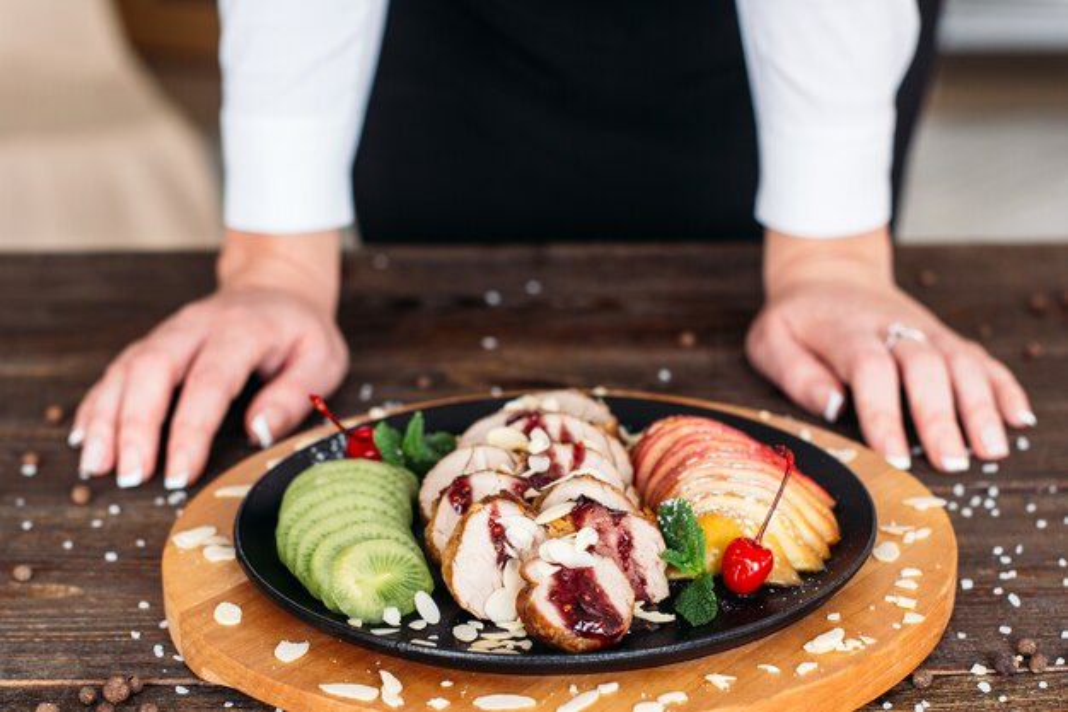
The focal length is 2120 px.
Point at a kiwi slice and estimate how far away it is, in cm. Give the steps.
Position in the image: (357, 473)
Edges: (297, 475), (417, 478)
Size in the image = √((417 − 297)² + (478 − 475)²) = 120 px
Real size ≈ 5.2 cm
Distance from the camera = focal length × real size / size in the image = 2120 × 5.2 / 120 = 91.9 cm
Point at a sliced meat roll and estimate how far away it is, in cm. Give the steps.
Position in the image: (562, 436)
Edges: (473, 426), (625, 449)
Size in the image = √((625 − 473)² + (449 − 426)²) = 154 px
Real size ≈ 6.9 cm
Distance from the camera = focal length × real size / size in the image = 2120 × 6.9 / 154 = 95.0 cm
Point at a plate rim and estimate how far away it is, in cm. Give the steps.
Position in the image: (550, 659)
Edges: (248, 577), (867, 557)
Size in the image = √((867 − 248)² + (577 − 557)²) = 619 px
Real size ≈ 23.7 cm
Distance from the camera = focal length × real size / size in the image = 2120 × 23.7 / 619 = 81.2 cm
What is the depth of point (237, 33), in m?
1.165
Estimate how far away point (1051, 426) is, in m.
1.093
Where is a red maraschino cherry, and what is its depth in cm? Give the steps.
Position in the image: (753, 552)
Edges: (736, 593), (789, 449)
Size in the image = √((789 − 736)² + (593 − 449)²) = 153 px
Real size ≈ 6.2 cm
Distance from the camera = focal length × real size / size in the image = 2120 × 6.2 / 153 = 85.9 cm
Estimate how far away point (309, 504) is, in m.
0.895
